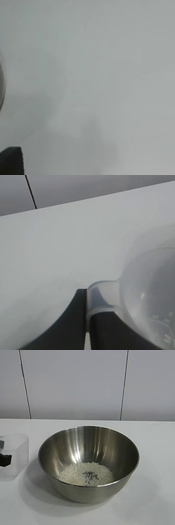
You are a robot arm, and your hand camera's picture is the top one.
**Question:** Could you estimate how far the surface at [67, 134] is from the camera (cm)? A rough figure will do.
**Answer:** 40 cm

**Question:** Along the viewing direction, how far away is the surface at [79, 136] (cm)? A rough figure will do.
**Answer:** 39 cm

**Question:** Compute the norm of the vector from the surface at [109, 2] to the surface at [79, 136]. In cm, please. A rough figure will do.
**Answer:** 33 cm

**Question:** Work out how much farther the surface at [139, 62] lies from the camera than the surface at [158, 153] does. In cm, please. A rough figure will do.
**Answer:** 11 cm

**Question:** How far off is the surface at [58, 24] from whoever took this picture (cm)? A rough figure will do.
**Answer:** 58 cm

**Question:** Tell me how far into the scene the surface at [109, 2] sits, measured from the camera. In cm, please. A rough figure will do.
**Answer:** 59 cm

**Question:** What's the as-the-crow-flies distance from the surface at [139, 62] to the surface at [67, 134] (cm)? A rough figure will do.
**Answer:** 17 cm

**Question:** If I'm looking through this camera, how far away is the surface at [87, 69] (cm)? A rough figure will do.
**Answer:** 48 cm

